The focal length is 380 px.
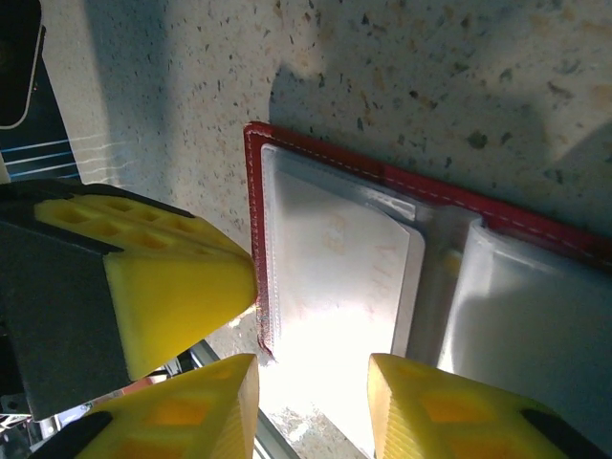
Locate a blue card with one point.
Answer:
[67,153]

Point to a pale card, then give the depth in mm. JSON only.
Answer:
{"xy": [335, 276], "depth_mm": 107}

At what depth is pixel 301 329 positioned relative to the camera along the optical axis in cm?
13.4

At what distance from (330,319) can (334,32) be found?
8.0cm

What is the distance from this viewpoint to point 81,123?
39.5 cm

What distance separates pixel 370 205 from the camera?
88 millimetres

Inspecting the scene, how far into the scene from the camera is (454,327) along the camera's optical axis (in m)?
0.080

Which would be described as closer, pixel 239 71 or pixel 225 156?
pixel 239 71

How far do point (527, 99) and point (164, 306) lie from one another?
91mm

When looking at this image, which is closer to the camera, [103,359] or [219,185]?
[103,359]

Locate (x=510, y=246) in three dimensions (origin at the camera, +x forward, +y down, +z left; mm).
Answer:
(65, 2, -35)

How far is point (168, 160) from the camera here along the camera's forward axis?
215 millimetres

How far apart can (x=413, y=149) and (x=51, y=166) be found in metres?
0.652

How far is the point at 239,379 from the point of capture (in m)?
0.076

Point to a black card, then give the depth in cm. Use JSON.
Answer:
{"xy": [14, 56], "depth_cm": 11.4}

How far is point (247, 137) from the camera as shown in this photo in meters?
0.130

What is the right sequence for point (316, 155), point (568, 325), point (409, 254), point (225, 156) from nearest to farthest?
point (568, 325)
point (409, 254)
point (316, 155)
point (225, 156)

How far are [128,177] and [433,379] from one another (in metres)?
0.299

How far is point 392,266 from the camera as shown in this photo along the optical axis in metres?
0.088

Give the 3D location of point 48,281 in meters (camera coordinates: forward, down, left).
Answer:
(0.091, 0.012, 0.063)
